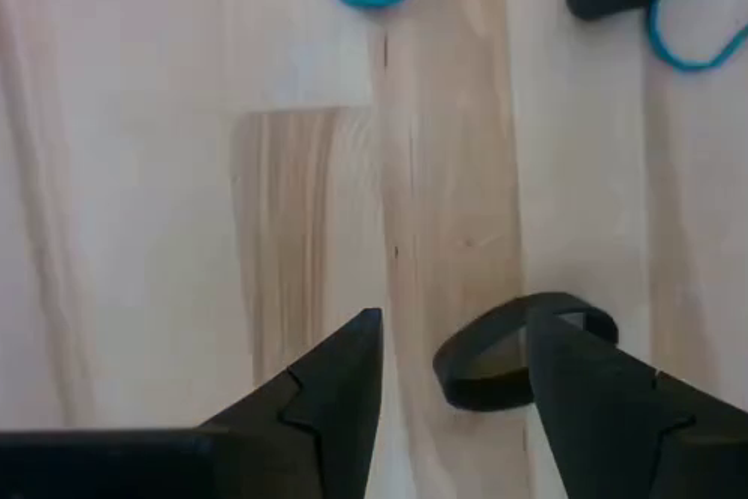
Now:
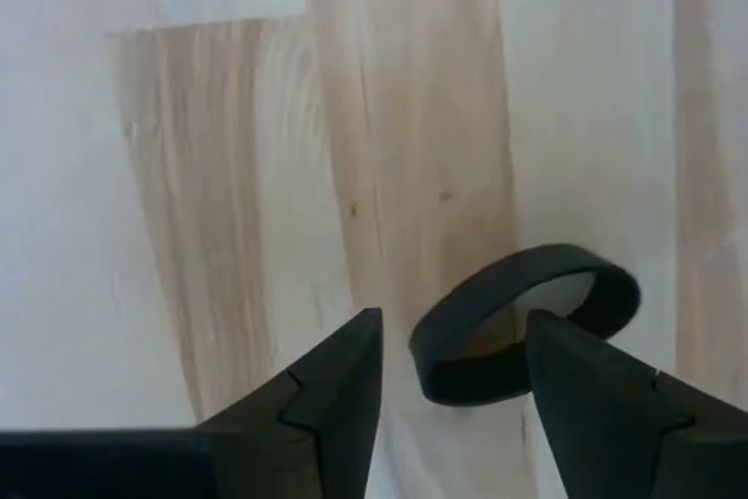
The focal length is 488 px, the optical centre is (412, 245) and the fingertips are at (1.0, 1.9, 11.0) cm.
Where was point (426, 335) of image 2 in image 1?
[447, 355]
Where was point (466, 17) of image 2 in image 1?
[488, 113]
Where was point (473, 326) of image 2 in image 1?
[486, 348]
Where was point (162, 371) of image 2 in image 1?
[237, 376]
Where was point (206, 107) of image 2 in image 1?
[293, 169]
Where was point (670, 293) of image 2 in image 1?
[646, 330]
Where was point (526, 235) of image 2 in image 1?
[530, 283]
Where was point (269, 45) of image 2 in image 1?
[343, 127]
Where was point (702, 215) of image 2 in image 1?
[669, 269]
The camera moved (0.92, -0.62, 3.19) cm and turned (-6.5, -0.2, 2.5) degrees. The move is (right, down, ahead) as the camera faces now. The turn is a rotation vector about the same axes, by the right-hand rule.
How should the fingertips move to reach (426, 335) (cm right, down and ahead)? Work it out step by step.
Same point in image 1: (447, 355)
Lens distortion: small
Corrected for the turn = (447, 355) rotated by (6.5, 0.2, -2.5) degrees = (452, 296)
Parallax in y = 296 − 335 = -39 px
Pixels from centre = 296 − 245 = 51 px
Depth = (focal length × move down − pixels from centre × move ahead) / parallax = (488 × (-0.62) − 51 × 3.19) / (-39) = (-302.56 − 162.69) / (-39) = -465.25 / (-39) = 11.9 cm
Right of the camera = (x − centre x) × depth / focal length = (426 − 412) × 11.9 / 488 = 0.3 cm
Down from the camera = (y − centre y) × depth / focal length = (335 − 245) × 11.9 / 488 = 2.2 cm
Offset = (right, down, depth) − fingertips = (0.3, 2.2, 11.9) − (1.0, 1.9, 11.0) = (-0.7, 0.3, 0.9) cm
If I closed now, would that point be between the fingertips? maybe
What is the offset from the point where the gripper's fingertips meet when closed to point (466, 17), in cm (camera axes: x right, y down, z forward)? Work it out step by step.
Same point in image 1: (488, 113)
Lens distortion: small
Corrected for the turn = (488, 113) rotated by (6.5, 0.2, -2.5) degrees = (485, 48)
Parallax in y = 48 − 17 = 31 px
Pixels from centre = 48 − 245 = -197 px
Depth = (focal length × move down − pixels from centre × move ahead) / parallax = (488 × (-0.62) − (-197) × 3.19) / 31 = (-302.56 − (-628.43)) / 31 = 325.87 / 31 = 10.5 cm
Right of the camera = (x − centre x) × depth / focal length = (466 − 412) × 10.5 / 488 = 1.2 cm
Down from the camera = (y − centre y) × depth / focal length = (17 − 245) × 10.5 / 488 = -4.9 cm
Offset = (right, down, depth) − fingertips = (1.2, -4.9, 10.5) − (1.0, 1.9, 11.0) = (0.2, -6.8, -0.5) cm
If I closed now, would that point be between the fingertips? no
